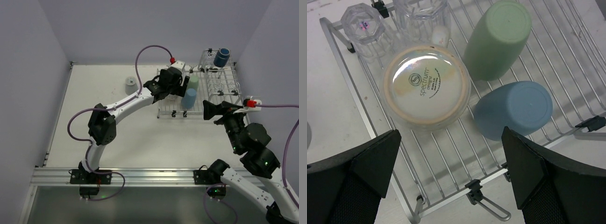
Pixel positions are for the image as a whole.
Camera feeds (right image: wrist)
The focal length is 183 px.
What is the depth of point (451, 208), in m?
0.313
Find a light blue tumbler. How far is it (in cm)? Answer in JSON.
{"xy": [515, 109], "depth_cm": 18.7}
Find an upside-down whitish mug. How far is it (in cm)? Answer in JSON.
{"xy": [426, 86], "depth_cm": 17.0}
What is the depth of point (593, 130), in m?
0.264
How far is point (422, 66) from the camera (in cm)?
17.1
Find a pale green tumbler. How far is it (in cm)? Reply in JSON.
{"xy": [496, 39], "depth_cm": 19.8}
